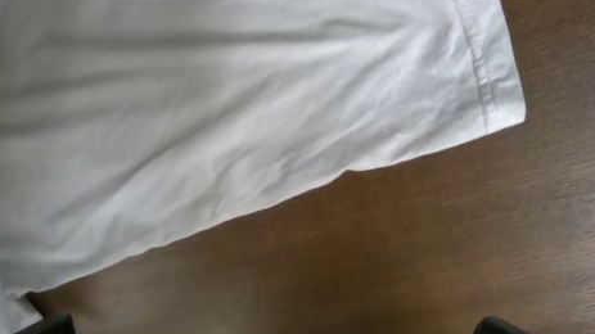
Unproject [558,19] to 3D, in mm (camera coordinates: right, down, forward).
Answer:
(131, -74, 218)

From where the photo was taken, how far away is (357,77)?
249 millimetres

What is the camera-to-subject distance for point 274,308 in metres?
0.310

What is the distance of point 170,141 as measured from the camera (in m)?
0.292

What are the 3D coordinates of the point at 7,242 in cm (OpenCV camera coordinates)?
(-26.6, 6.9, 36.2)

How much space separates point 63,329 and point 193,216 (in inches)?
8.66

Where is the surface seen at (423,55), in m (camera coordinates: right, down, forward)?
(0.069, -0.061, 0.237)

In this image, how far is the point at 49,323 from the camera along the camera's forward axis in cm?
8.1

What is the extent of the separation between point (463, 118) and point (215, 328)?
242mm

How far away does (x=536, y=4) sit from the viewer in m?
0.218

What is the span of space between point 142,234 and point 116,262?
43 millimetres

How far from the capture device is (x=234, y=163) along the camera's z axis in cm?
28.4

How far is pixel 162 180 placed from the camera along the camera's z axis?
30.2cm

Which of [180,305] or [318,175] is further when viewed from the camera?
[180,305]

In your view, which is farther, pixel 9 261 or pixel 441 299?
pixel 9 261

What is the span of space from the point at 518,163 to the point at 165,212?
23.7 centimetres

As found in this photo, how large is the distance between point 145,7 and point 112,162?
0.116 metres

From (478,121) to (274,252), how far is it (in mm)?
157

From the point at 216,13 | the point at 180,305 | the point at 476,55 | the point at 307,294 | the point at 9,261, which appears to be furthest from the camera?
the point at 9,261

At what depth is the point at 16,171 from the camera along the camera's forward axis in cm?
33.5

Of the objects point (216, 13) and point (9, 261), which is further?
point (9, 261)

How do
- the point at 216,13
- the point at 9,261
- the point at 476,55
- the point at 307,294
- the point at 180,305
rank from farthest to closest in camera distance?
the point at 9,261, the point at 180,305, the point at 307,294, the point at 216,13, the point at 476,55

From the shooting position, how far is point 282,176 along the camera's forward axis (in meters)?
0.278
